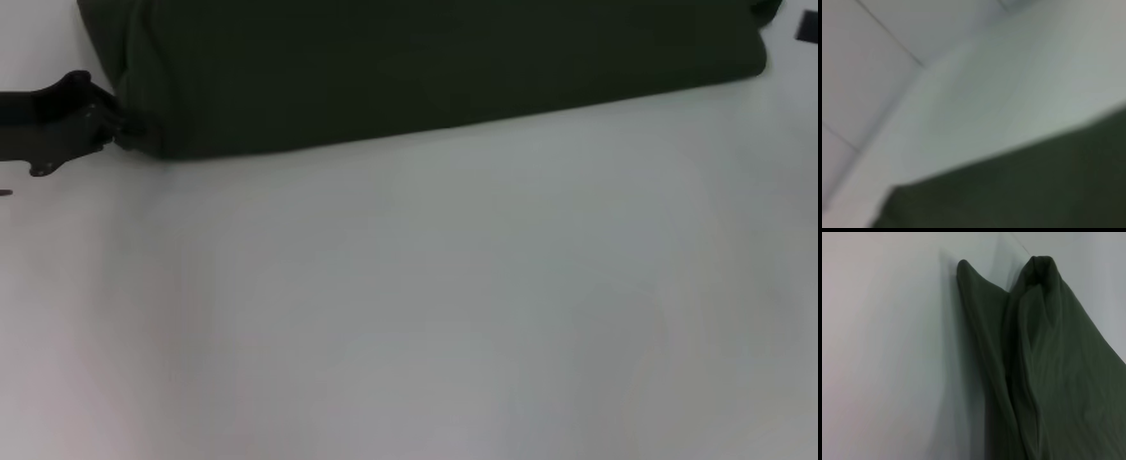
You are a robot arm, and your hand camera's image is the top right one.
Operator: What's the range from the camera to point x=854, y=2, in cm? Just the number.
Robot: 124.2
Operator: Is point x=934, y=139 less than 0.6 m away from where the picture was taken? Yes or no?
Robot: No
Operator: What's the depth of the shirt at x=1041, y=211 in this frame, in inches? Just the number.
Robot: 16.3
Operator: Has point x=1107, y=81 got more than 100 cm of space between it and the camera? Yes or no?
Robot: No
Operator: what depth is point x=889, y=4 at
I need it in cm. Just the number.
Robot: 122.4
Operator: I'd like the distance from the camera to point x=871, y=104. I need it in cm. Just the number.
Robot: 118.9
